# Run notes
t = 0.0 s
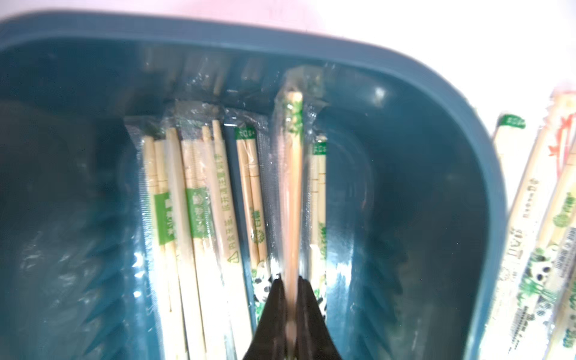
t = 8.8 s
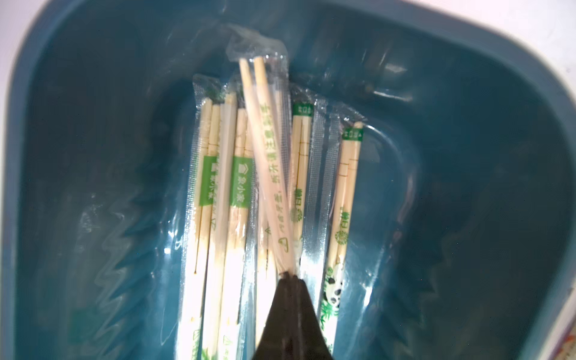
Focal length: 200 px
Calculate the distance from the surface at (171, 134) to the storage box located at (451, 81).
12.6 centimetres
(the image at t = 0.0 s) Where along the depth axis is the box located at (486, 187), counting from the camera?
5.6 centimetres
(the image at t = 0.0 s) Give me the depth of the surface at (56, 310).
9.5 centimetres
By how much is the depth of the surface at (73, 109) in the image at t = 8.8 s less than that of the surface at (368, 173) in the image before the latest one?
4.5 centimetres
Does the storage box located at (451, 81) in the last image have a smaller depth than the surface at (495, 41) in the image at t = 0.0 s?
yes
